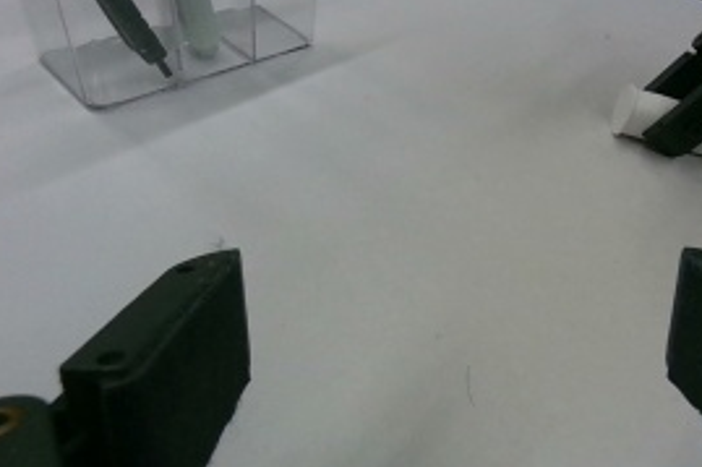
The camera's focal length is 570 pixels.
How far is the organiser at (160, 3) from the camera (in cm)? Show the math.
Real span ≈ 13.1 cm
Edge pixels: (27, 16), (314, 16)
Apparent span = 314 - 27 = 287 px
Depth = focal length × real span / apparent span = 570 × 13.1 / 287 = 26.0 cm
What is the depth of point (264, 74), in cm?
29.3
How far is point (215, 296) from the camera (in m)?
0.082
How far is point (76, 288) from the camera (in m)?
0.184
